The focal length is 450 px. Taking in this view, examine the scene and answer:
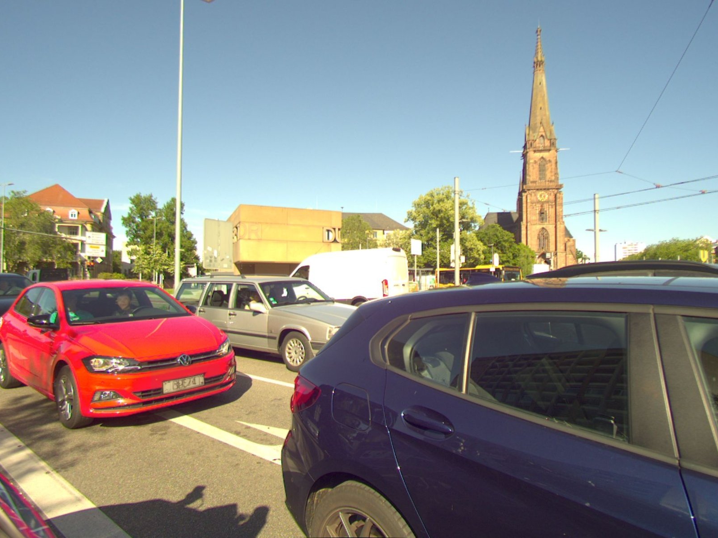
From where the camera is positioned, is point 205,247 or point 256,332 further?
point 205,247

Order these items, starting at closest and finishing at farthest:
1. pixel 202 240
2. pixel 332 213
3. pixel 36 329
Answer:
1. pixel 36 329
2. pixel 202 240
3. pixel 332 213

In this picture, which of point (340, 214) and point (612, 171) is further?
point (340, 214)

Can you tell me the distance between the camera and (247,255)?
37680 millimetres

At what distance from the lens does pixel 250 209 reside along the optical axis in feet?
124

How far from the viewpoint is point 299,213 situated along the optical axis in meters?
39.5

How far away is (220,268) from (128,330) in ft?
35.1

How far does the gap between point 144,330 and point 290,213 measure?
35.0 metres

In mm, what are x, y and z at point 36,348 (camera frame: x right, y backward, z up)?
(-3518, -4880, -843)

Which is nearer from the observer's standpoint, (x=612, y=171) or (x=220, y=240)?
(x=220, y=240)

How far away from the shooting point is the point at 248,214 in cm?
3778

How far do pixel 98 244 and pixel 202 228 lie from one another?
121 feet

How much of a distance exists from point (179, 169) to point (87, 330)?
1300cm

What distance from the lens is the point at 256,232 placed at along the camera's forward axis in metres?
38.0

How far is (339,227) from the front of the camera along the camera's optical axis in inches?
1611

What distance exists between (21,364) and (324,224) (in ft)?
116

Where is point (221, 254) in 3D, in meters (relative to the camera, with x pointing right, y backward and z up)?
(-4.64, -15.06, 0.48)

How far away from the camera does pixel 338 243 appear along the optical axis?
40.8 m

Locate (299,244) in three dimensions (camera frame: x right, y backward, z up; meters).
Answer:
(-5.27, -39.38, 2.14)

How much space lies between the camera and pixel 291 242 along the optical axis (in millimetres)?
39154

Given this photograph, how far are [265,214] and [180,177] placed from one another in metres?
22.1

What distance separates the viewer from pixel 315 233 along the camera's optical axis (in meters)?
40.0

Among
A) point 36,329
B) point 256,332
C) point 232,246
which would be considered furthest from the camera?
point 232,246
